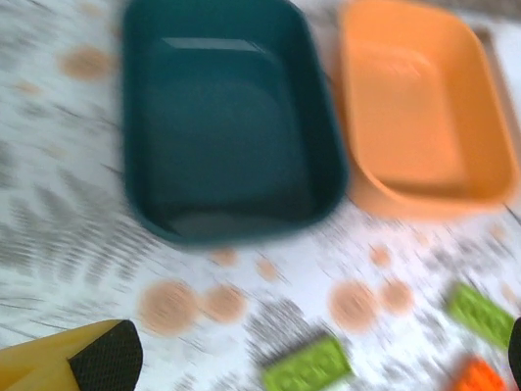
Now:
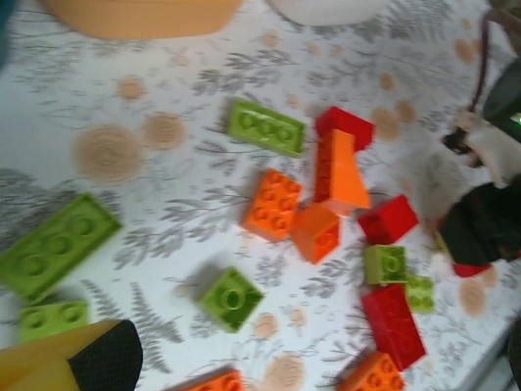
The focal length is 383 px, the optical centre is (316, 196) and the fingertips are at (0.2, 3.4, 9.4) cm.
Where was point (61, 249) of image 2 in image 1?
[307, 378]
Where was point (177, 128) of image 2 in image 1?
[407, 297]
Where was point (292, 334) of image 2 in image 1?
out of view
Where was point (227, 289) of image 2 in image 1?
out of view
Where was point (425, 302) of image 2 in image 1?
out of view
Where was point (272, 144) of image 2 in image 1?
[482, 331]
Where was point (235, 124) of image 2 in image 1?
[453, 305]
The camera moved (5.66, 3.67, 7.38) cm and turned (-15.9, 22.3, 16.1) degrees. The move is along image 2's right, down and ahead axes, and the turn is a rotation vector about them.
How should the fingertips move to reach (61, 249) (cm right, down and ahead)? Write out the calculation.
Match in image 1: (307, 378)
Lens distortion: small
Corrected for the turn = (307, 378) rotated by (15.9, -22.3, -16.1) degrees = (195, 284)
Disparity in x = 195 − 61 = 134 px
Pixels from centre = 195 − 316 = -121 px
Depth = (focal length × move right − pixels from centre × move ahead) ÷ disparity = (383 × 5.66 − (-121) × 7.38) ÷ 134 = (2167.78 − (-892.98)) ÷ 134 = 3060.76 ÷ 134 = 22.8 cm
Right of the camera ≈ -15.4 cm
Down from the camera ≈ 3.2 cm
From the fingertips = (right, down, depth) − fingertips = (-15.4, 3.2, 22.8) − (0.2, 3.4, 9.4) = (-15.6, -0.2, 13.4) cm
Is that point where the fingertips would close? no
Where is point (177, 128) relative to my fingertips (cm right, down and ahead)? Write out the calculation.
Match in image 1: (407, 297)
Lens distortion: small
Corrected for the turn = (407, 297) rotated by (15.9, -22.3, -16.1) degrees = (265, 181)
Disparity in x = 265 − 177 = 88 px
Pixels from centre = 265 − 316 = -51 px
Depth = (focal length × move right − pixels from centre × move ahead) ÷ disparity = (383 × 5.66 − (-51) × 7.38) ÷ 88 = (2167.78 − (-376.38)) ÷ 88 = 2544.16 ÷ 88 = 28.9 cm
Right of the camera = (x − centre x) × depth ÷ focal length = (177 − 316) × 28.9 ÷ 383 = -10.5 cm
Down from the camera = (y − centre y) × depth ÷ focal length = (128 − 196) × 28.9 ÷ 383 = -5.1 cm
From the fingertips = (right, down, depth) − fingertips = (-10.5, -5.1, 28.9) − (0.2, 3.4, 9.4) = (-10.7, -8.5, 19.5) cm
Is that point where the fingertips would close? no
